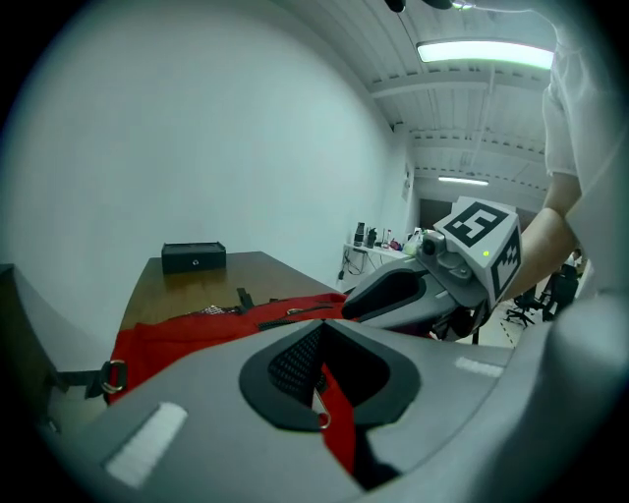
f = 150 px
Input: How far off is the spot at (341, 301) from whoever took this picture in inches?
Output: About 15 inches.
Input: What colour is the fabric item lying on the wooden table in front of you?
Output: Red
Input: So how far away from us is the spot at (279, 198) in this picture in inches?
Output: About 35 inches.
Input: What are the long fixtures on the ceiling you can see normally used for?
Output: Lighting the room
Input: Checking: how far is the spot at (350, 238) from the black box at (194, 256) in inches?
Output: About 58 inches.
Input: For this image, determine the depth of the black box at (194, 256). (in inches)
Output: About 18 inches.
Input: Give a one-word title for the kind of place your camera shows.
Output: Workspace
